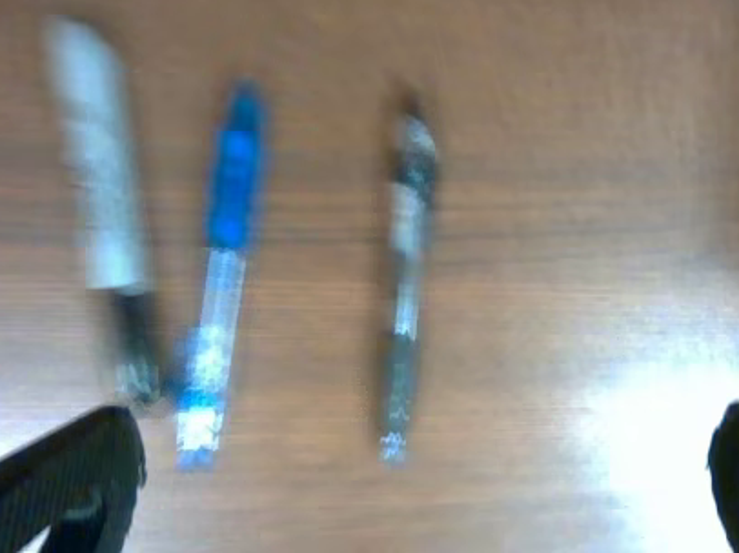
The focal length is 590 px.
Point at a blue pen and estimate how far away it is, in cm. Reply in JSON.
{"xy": [239, 170], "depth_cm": 19.4}
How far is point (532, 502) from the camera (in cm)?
24.6
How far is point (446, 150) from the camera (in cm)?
21.2
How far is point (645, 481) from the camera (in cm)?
25.2
